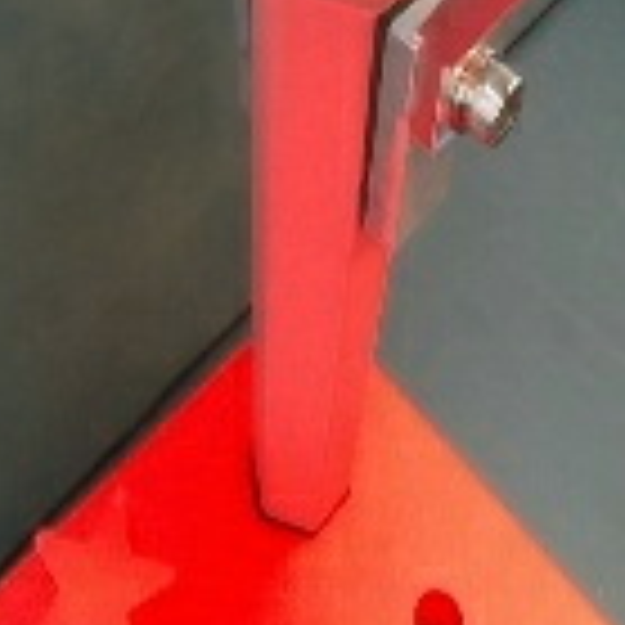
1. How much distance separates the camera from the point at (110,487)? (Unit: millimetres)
230 millimetres.
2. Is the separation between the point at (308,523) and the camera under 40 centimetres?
Yes.
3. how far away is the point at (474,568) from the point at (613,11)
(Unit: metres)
0.341 metres.
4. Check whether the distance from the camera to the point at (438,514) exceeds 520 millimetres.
No.
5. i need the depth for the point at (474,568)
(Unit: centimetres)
22.8 centimetres.
